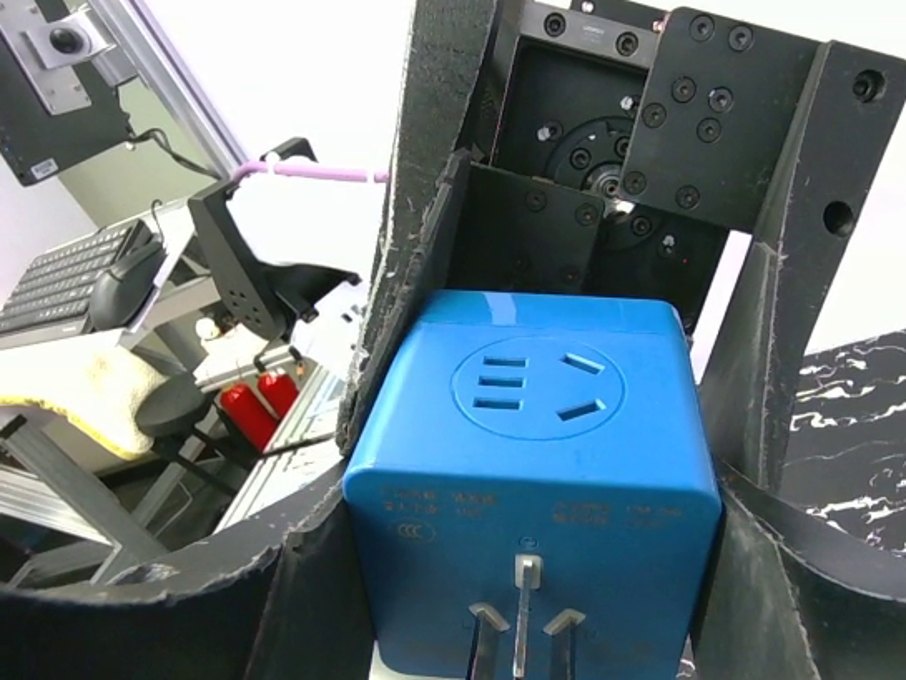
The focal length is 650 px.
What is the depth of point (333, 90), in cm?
66.5
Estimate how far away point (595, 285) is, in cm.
19.1
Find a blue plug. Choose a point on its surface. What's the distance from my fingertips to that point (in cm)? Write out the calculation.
Where the fingertips would meet: pixel (530, 453), depth ≈ 14.9 cm
Blue plug: pixel (529, 484), depth ≈ 9.8 cm
Ahead = object depth − fingertip depth = 9.8 − 14.9 = -5.1 cm
Right of the fingertips ≈ 0.0 cm
Down from the fingertips ≈ -0.2 cm
Straight-line distance = √(ahead² + right² + down²) = √((-5.1)² + 0.0² + (-0.2)²) = 5.1 cm
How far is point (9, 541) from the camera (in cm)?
237.9
